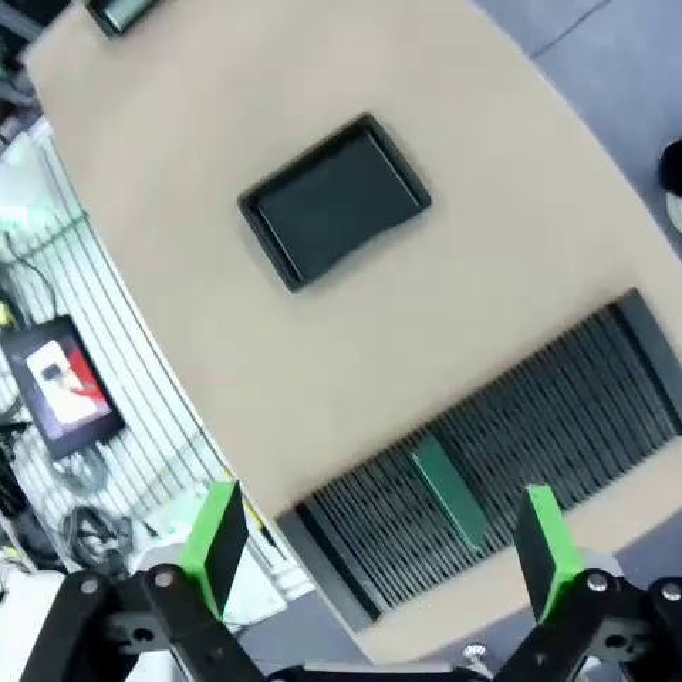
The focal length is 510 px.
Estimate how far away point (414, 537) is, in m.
0.57
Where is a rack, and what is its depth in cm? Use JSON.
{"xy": [559, 404], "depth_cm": 53.3}
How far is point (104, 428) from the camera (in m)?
0.76
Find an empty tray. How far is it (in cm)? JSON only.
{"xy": [337, 218], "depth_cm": 58.2}
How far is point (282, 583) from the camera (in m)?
0.76
